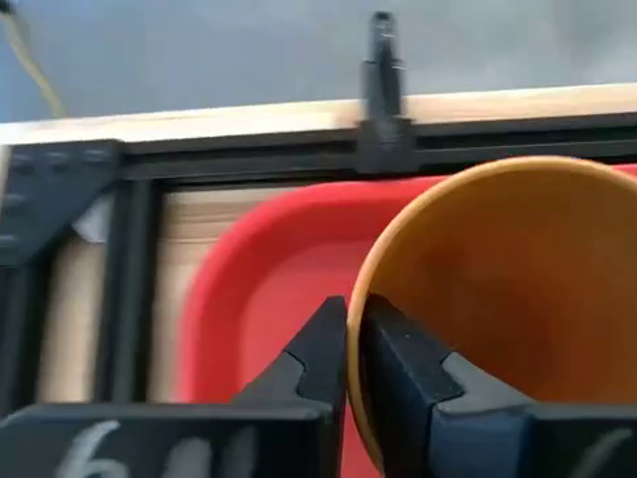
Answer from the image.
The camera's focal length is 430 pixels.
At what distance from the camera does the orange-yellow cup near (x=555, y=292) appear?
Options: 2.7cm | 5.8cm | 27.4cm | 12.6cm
12.6cm
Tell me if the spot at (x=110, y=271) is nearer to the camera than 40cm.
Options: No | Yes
Yes
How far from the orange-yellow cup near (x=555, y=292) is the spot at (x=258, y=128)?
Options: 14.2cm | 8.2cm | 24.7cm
14.2cm
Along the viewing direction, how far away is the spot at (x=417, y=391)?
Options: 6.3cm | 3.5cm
6.3cm
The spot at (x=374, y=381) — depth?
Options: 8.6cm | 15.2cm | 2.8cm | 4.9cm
8.6cm
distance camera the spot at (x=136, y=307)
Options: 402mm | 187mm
187mm
